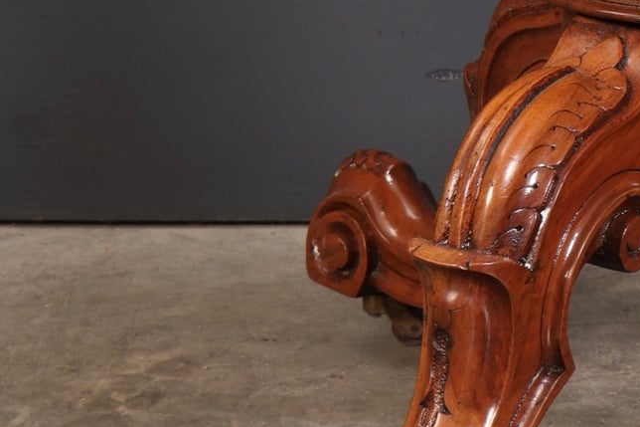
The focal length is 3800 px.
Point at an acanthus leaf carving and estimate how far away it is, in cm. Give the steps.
Pixel: (545, 151)
Opposite edges: (469, 244), (619, 35)
Span in pixels = √((619 - 469)² + (244 - 35)²) = 257 px
True span ≈ 11.7 cm
Depth = focal length × true span / span in pixels = 3800 × 11.7 / 257 = 173.0 cm
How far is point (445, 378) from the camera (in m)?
1.704
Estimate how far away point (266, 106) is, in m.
2.260
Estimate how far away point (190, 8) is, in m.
2.252
